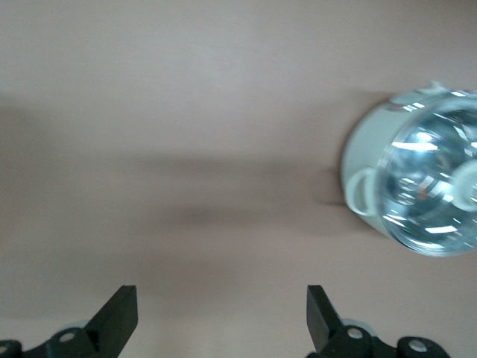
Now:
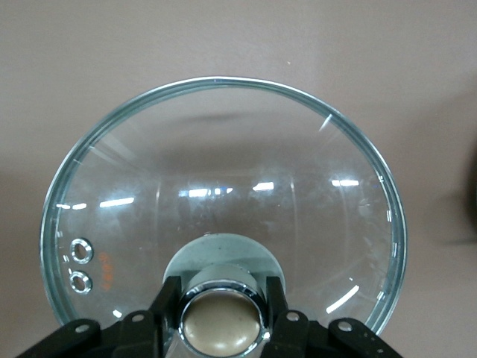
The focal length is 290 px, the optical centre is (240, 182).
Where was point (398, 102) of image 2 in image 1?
[295, 100]
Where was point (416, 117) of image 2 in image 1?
[307, 111]
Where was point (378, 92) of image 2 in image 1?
[283, 91]
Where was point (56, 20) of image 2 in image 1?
[71, 11]
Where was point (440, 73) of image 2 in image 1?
[324, 84]
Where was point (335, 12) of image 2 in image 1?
[257, 34]
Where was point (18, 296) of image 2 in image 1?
[16, 200]
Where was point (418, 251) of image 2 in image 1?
[304, 206]
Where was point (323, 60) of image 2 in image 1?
[247, 64]
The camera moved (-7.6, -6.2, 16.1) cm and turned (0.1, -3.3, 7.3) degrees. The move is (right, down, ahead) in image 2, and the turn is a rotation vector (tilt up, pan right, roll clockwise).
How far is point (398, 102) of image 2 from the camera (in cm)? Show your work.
Match in image 1: (295, 100)
Lens distortion: small
Corrected for the turn = (295, 100) rotated by (-0.1, 3.3, -7.3) degrees = (301, 92)
Disparity in x = 301 − 398 = -97 px
Pixels from centre = 301 − 240 = 61 px
Depth = (focal length × move right − pixels from centre × move ahead) ÷ disparity = (290 × (-7.6) − 61 × 16.1) ÷ (-97) = (-2204 − 982.1) ÷ (-97) = -3186.1 ÷ (-97) = 32.8 cm
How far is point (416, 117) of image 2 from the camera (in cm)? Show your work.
Match in image 1: (307, 111)
Lens distortion: small
Corrected for the turn = (307, 111) rotated by (-0.1, 3.3, -7.3) degrees = (315, 101)
Disparity in x = 315 − 416 = -101 px
Pixels from centre = 315 − 240 = 75 px
Depth = (focal length × move right − pixels from centre × move ahead) ÷ disparity = (290 × (-7.6) − 75 × 16.1) ÷ (-101) = (-2204 − 1207.5) ÷ (-101) = -3411.5 ÷ (-101) = 33.8 cm
